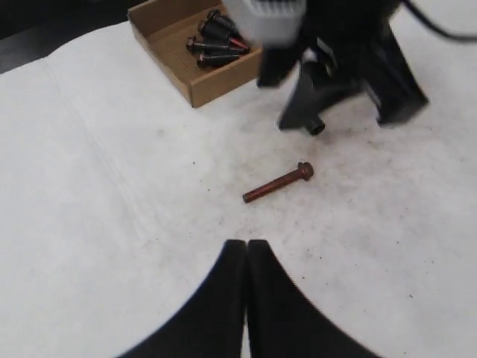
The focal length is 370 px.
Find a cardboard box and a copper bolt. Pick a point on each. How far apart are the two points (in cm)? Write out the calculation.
Cardboard box: pixel (162, 24), depth ≈ 48.9 cm
Copper bolt: pixel (305, 171), depth ≈ 35.7 cm
Difference across the image ≈ 25.4 cm
Depth difference = 48.9 − 35.7 = 13.2 cm
Distance = √(difference across the image² + depth difference²) = √(25.4² + 13.2²) = 28.6 cm
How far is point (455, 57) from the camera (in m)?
0.456
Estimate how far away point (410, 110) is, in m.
0.218
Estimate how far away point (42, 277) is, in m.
0.319
